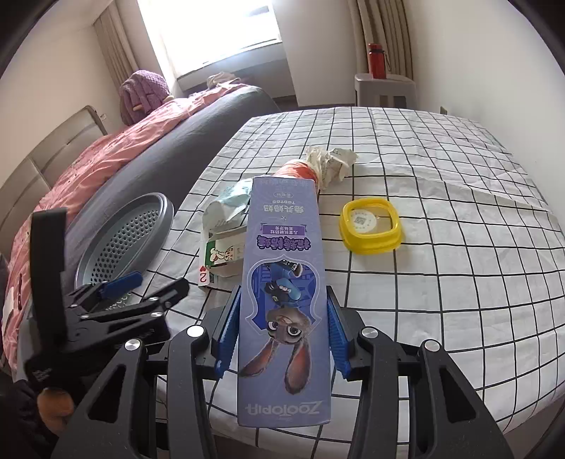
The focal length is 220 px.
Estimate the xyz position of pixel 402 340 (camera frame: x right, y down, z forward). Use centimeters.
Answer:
(9.9, 8.6, 14.4)

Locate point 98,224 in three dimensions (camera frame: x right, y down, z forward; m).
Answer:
(-0.461, -0.030, 0.397)

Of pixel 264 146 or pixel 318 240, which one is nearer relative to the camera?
pixel 318 240

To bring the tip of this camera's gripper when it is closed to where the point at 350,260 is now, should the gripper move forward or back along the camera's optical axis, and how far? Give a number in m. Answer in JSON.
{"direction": "forward", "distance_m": 0.081}

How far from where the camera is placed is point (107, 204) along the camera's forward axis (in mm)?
428

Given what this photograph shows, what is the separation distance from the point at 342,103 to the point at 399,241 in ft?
6.390

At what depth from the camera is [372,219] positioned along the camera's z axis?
0.732 ft

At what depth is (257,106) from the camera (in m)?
0.975

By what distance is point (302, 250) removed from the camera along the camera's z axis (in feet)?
0.382

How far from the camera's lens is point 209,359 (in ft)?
0.212

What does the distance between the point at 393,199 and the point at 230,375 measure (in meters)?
0.267

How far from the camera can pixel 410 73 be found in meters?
1.112

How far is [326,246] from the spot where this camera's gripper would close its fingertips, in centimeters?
11.3

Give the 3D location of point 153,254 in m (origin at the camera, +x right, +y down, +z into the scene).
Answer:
(-0.183, 0.026, 0.268)

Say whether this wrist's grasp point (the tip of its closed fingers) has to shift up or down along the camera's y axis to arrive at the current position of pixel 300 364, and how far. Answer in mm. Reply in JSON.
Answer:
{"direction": "down", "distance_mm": 20}

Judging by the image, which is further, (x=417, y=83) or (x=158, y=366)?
(x=417, y=83)

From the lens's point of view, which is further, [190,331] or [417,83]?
[417,83]

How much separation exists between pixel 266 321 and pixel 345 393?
0.336 ft

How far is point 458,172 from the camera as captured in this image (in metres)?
0.257

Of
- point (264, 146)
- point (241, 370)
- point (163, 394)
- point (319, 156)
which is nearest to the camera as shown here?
point (241, 370)

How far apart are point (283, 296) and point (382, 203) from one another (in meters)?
0.184

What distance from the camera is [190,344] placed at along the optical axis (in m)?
0.067

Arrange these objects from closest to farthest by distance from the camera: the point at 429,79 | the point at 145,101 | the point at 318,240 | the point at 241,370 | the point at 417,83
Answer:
1. the point at 241,370
2. the point at 318,240
3. the point at 429,79
4. the point at 417,83
5. the point at 145,101

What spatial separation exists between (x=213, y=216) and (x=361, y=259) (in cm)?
18.2

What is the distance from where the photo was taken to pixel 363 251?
209 mm

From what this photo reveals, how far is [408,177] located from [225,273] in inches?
10.77

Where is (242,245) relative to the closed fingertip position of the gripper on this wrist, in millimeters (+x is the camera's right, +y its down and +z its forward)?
(-42, -27, 92)
